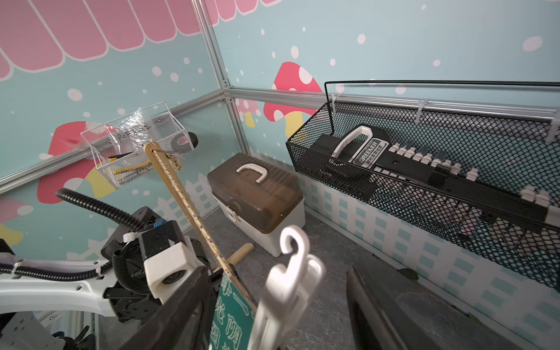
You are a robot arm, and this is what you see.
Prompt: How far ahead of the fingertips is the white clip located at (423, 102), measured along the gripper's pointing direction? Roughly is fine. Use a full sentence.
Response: The fingertips would draw level with the white clip located at (423, 102) after a forward move of 28 centimeters.

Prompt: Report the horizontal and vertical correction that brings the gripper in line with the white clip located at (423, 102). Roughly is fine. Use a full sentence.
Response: In the wrist camera view, aligning the jaws with the white clip located at (423, 102) takes a move of 24 centimeters to the right and 4 centimeters up.

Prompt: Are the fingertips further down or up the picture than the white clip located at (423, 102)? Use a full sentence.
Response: The fingertips are further down in the picture.

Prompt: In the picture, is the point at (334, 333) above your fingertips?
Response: No.

